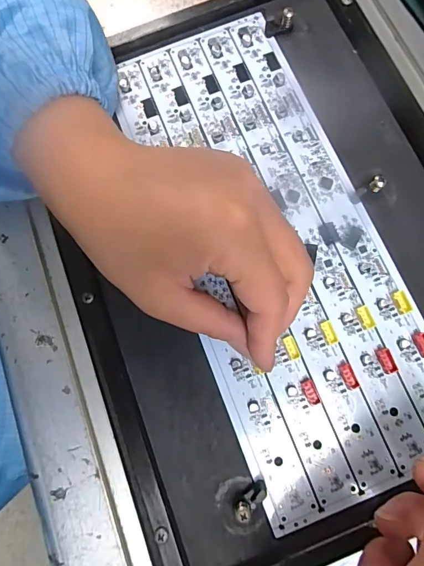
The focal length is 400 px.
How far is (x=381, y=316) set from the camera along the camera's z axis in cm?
22.3

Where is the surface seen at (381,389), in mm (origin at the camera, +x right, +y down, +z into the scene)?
(91, 57, 217)

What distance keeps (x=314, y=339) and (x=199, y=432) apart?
8.1 centimetres

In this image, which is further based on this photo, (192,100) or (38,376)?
(192,100)

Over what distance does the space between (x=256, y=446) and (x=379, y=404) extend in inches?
2.71

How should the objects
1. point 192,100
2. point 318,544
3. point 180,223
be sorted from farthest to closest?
point 192,100 > point 318,544 > point 180,223

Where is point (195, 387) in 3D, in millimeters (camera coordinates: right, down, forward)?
(-9, 57, 226)

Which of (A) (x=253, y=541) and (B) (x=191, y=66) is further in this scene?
(B) (x=191, y=66)

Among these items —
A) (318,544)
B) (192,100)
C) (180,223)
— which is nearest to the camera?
(180,223)

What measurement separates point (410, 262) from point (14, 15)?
0.238 meters

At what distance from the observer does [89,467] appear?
21.3 cm

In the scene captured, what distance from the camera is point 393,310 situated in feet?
0.731

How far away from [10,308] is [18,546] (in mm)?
929

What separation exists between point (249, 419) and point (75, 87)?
0.633 ft

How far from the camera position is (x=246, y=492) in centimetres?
21.3

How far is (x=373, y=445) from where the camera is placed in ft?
0.697

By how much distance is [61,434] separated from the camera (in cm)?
21.7

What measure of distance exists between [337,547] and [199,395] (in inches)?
3.82

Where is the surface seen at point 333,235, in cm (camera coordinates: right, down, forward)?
(7.2, -2.9, 23.2)

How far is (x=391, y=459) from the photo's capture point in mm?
211

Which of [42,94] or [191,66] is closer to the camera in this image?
[42,94]

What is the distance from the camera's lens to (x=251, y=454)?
0.712ft

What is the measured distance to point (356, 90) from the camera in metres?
0.249
